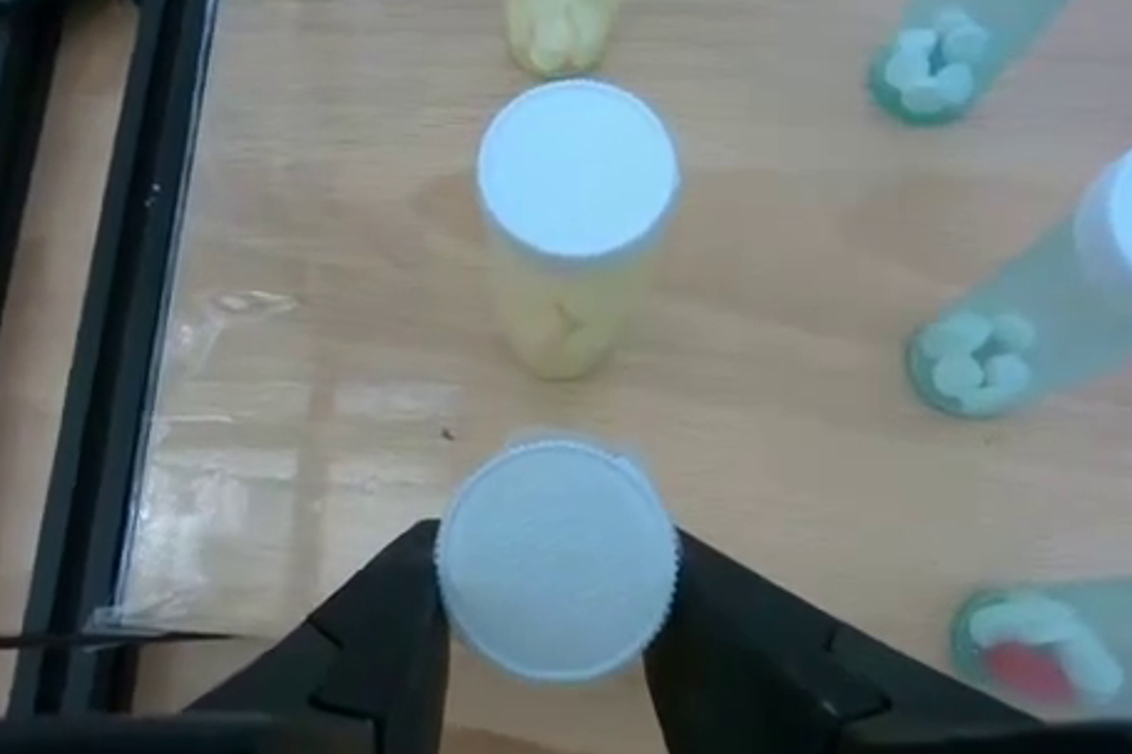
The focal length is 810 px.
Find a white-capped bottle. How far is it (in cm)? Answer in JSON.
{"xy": [558, 563], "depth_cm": 8.9}
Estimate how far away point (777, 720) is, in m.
0.063
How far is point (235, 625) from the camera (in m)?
0.158
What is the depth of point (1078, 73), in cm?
17.2
